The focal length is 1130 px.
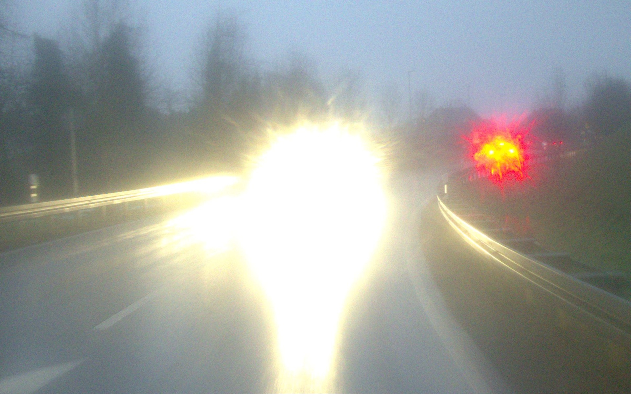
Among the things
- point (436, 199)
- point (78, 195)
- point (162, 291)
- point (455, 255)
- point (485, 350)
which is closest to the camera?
point (485, 350)

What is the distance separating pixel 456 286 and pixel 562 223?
13832 mm

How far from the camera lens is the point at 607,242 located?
71.1 feet

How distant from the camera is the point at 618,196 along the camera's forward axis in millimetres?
26054

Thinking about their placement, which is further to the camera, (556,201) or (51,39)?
(51,39)

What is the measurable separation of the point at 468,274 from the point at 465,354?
711 cm

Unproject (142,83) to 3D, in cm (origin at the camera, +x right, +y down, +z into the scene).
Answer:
(-583, -370, 3844)

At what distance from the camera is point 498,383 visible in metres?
8.42

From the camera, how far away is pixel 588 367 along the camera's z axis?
9173mm

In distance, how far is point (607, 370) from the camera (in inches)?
359

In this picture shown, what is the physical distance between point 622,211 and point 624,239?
2.31 metres

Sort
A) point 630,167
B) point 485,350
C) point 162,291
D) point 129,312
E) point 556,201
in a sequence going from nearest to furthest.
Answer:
point 485,350 → point 129,312 → point 162,291 → point 630,167 → point 556,201

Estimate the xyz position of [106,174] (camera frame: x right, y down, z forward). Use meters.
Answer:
(-12.17, -1.09, 66.37)

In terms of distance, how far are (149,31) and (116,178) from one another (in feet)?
96.3

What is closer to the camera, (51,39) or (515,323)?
(515,323)

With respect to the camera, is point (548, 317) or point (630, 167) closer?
point (548, 317)

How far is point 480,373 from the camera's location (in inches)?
347

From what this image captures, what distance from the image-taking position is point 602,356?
31.8 feet

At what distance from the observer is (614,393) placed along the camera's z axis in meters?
8.26

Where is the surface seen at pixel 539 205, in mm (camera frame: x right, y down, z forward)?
(7742, 431, 38531)

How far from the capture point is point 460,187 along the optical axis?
2411cm

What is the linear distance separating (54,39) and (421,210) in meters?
50.6

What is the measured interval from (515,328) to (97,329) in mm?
4182
